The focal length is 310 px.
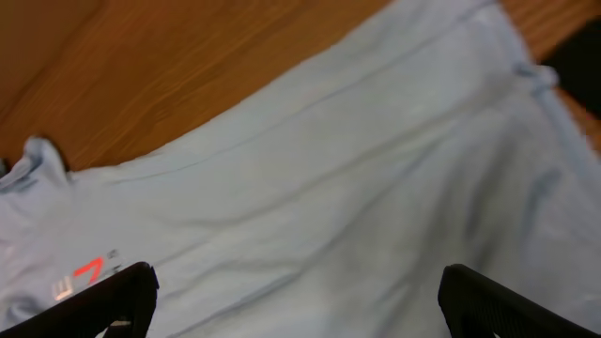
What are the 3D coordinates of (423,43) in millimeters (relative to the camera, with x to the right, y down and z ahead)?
(96, -95, 231)

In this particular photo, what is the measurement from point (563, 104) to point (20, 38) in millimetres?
607

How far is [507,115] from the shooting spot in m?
0.211

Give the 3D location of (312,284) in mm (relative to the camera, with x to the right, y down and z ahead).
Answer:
(12, 100, 262)

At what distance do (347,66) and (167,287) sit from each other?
0.936ft

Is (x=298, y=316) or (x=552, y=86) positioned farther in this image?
(x=298, y=316)

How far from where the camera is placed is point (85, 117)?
0.369m

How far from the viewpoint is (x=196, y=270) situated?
1.008 feet

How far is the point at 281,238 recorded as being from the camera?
0.897ft

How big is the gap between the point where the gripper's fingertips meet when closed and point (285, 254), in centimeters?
18.2

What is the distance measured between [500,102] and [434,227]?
100 millimetres

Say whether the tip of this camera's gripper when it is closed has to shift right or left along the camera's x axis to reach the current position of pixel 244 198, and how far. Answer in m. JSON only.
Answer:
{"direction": "left", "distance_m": 0.050}

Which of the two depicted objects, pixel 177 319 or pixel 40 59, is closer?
pixel 177 319

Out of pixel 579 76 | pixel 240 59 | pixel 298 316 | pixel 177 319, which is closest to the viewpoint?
pixel 579 76

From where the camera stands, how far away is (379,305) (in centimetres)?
24.1

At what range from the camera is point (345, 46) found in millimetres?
254

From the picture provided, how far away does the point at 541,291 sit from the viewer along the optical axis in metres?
0.203

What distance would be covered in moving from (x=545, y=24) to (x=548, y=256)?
156 millimetres

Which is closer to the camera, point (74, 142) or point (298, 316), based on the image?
point (298, 316)

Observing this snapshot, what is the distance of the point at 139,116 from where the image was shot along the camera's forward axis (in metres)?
0.337

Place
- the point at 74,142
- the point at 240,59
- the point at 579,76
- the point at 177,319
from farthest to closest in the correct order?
the point at 74,142 → the point at 177,319 → the point at 240,59 → the point at 579,76

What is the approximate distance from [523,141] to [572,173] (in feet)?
0.113

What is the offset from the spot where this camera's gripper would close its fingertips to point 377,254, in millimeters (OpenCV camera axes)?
(63, 35, 148)

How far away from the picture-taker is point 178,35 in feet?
1.042

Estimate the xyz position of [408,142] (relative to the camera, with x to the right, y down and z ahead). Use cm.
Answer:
(8.5, -2.0, 23.5)

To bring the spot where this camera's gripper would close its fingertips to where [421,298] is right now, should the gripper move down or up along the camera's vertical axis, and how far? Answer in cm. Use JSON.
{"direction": "down", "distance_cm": 6.4}

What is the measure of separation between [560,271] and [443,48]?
17.3cm
